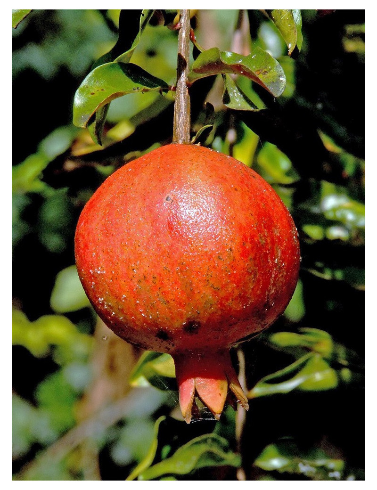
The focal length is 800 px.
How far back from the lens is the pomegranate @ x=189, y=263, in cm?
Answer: 28.1
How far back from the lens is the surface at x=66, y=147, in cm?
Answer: 45.0
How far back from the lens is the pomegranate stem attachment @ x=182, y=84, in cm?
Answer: 32.4
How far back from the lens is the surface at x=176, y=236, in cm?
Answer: 28.3
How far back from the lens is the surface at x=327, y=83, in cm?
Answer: 43.5
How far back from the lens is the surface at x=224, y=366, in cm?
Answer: 31.3
